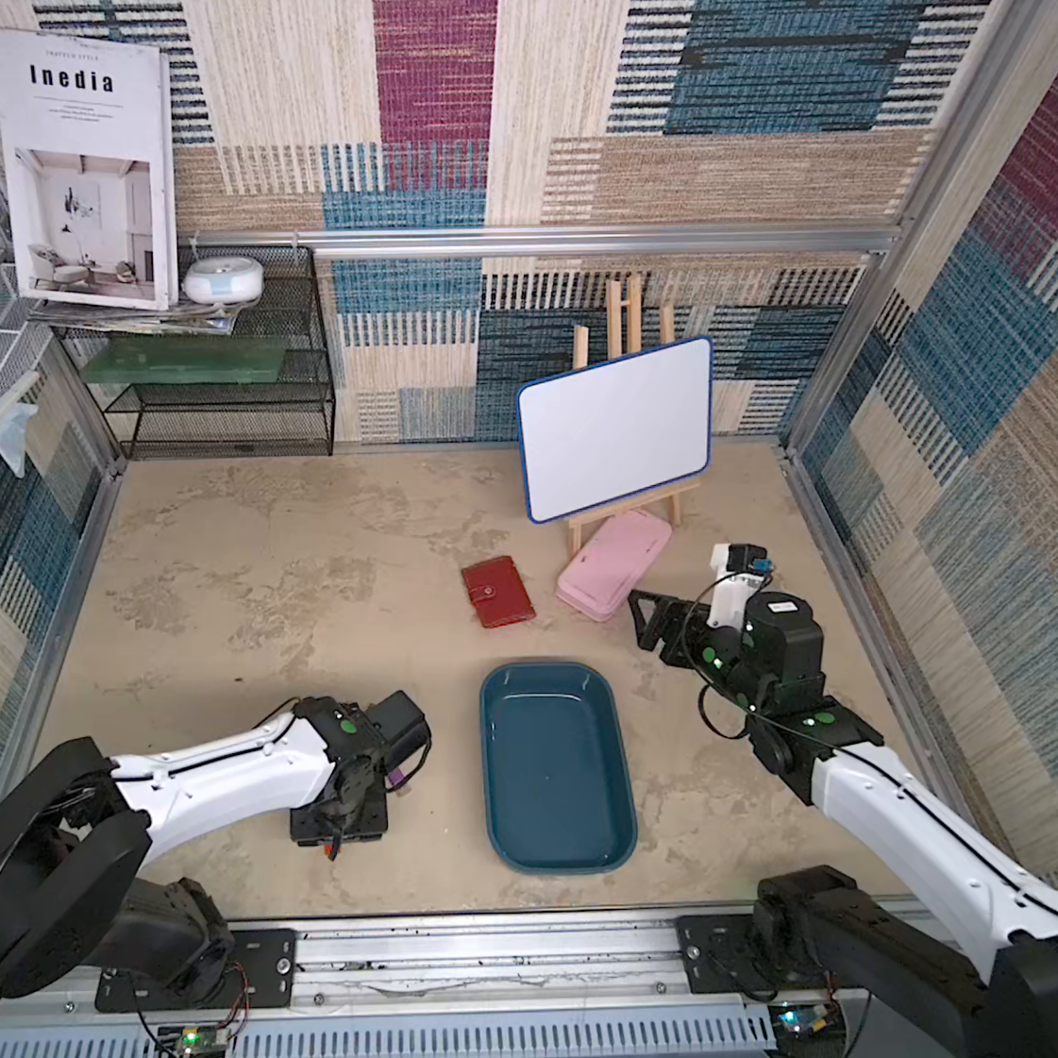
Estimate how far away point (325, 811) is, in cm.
69.4
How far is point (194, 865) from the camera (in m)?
0.820
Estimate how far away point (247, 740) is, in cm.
55.8
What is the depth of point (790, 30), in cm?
78.4
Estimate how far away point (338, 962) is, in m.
0.760
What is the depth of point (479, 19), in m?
0.771
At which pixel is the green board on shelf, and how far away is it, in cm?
(119, 359), 101.8 cm
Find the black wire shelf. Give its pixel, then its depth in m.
(290, 417), 1.216 m
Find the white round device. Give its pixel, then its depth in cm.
(208, 280), 87.9 cm
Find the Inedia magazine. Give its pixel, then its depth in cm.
(94, 219), 81.0 cm
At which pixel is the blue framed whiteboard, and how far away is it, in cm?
(627, 428), 95.7 cm
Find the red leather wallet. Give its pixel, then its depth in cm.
(501, 596), 103.1 cm
